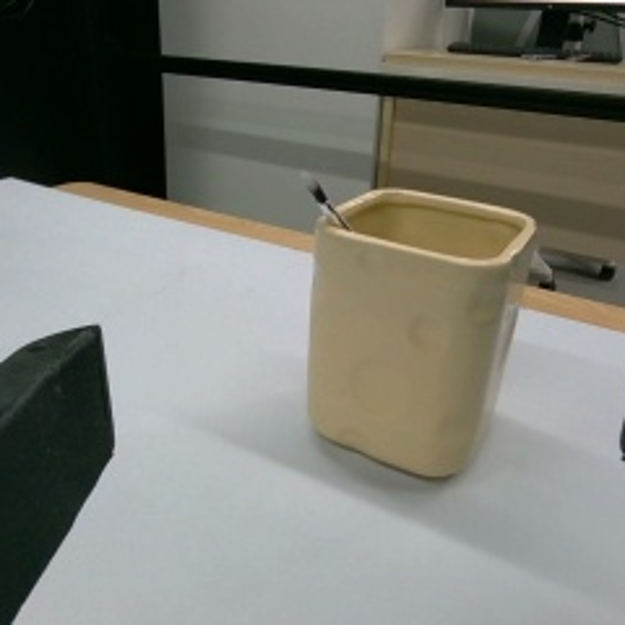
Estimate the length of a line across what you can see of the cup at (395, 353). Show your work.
Real size ≈ 12.8 cm
Edge pixels: (369, 455), (436, 196)
Apparent size = √((436 - 369)² + (455 - 196)²) = 268 px
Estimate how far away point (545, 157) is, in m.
1.326
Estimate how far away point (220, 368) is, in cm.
33.0
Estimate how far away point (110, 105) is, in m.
1.561
